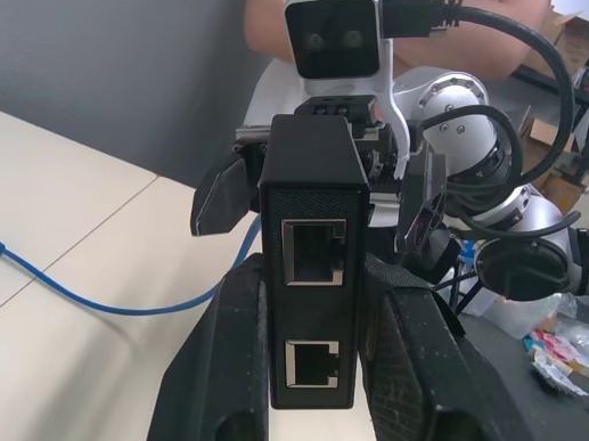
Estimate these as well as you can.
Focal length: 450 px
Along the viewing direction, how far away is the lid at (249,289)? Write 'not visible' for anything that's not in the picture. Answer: not visible
